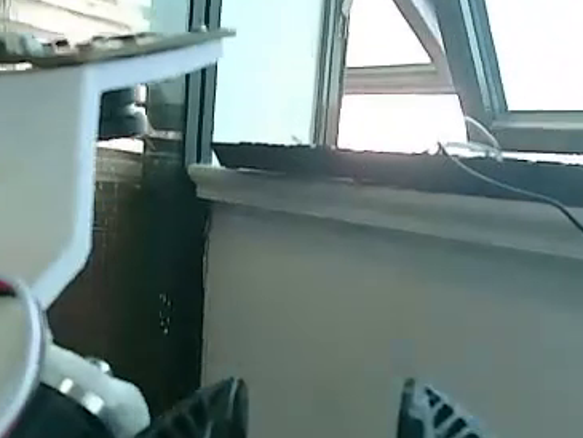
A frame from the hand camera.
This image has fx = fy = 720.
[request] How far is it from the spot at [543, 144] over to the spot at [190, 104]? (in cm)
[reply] Close to 43.6cm.
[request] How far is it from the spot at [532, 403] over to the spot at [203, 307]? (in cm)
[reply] Close to 37.4cm.
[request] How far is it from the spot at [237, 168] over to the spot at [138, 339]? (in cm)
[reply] Close to 20.7cm.
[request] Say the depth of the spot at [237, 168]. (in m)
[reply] 0.616m or so.
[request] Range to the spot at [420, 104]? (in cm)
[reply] Roughly 121.2cm from the viewpoint.
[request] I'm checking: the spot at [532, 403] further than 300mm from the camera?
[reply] yes
